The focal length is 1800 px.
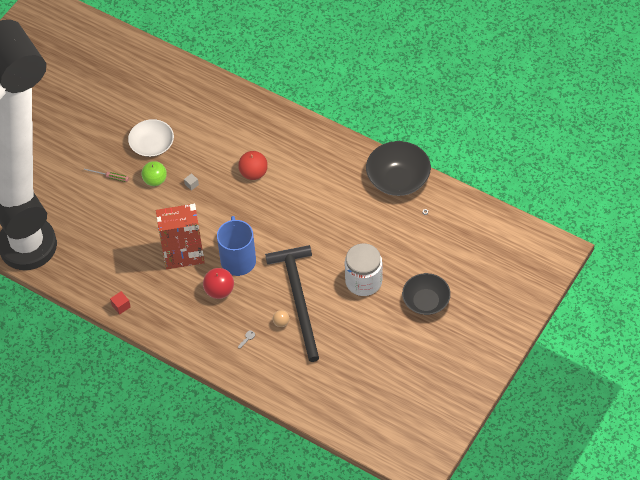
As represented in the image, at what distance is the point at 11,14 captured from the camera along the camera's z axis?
15.764 feet

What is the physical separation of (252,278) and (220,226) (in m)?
0.154

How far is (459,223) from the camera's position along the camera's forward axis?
4395 millimetres

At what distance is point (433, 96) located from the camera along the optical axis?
5.515 m

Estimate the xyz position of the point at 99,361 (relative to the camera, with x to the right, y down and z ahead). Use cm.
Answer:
(-61.8, 34.0, 504.5)

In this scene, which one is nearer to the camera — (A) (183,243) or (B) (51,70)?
(A) (183,243)

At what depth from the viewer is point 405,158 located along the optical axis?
14.721ft

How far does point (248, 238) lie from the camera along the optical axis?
432.8 cm

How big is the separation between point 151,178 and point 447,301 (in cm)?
80.1

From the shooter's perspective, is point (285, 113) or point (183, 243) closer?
point (183, 243)

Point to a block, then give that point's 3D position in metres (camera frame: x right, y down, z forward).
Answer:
(120, 302), at (-0.473, 0.148, 4.265)

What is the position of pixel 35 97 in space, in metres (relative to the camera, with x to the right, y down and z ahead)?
(-0.735, -0.368, 4.650)

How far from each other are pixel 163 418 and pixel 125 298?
75.7cm

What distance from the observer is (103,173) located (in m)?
4.499

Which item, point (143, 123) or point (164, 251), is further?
point (143, 123)

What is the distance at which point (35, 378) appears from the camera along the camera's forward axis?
5022 mm

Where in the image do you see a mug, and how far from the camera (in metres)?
(236, 247), 4.373 metres

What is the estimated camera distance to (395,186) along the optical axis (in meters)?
4.456

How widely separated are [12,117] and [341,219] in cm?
89.1
